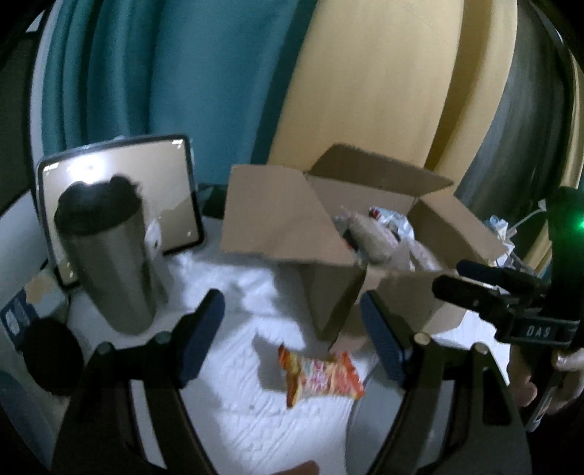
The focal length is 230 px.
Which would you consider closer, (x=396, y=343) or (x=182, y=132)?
(x=396, y=343)

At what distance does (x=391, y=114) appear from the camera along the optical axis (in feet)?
0.994

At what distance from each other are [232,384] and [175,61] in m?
0.402

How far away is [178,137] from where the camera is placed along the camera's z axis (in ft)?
0.896

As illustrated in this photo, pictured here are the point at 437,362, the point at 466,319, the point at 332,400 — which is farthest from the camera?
the point at 466,319

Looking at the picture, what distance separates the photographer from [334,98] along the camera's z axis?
283 mm

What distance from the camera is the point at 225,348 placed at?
8.34 inches

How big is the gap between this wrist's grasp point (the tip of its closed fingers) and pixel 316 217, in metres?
0.118

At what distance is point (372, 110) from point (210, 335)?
35.8 centimetres

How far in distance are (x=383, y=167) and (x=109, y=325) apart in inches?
16.76

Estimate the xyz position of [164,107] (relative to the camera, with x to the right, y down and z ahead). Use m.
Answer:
(-0.183, -0.183, 0.247)

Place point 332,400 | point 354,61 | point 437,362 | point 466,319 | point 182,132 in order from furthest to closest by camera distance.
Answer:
point 466,319, point 182,132, point 354,61, point 332,400, point 437,362

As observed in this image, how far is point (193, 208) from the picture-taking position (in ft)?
1.002

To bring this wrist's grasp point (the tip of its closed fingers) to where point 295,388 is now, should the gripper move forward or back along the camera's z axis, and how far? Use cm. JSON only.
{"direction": "forward", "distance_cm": 2.5}

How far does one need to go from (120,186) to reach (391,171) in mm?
348

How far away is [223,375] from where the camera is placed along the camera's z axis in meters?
0.186

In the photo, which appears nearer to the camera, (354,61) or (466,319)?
(354,61)

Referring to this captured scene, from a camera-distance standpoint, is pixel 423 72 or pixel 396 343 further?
pixel 423 72

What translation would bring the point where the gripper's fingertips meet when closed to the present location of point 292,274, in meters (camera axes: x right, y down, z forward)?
(0.003, 0.024, 0.205)

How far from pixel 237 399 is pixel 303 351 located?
0.095 m

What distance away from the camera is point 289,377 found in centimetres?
16.6

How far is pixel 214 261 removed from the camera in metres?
0.313

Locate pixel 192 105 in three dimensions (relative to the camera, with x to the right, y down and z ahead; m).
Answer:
(-0.145, -0.192, 0.268)

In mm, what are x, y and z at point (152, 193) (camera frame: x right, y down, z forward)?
(-187, -56, 258)

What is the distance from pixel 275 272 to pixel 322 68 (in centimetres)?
30.8

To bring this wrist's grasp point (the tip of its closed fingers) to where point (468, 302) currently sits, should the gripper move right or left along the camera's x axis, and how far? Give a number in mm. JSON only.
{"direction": "right", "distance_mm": 119}

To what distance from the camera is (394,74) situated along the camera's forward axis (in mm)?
255
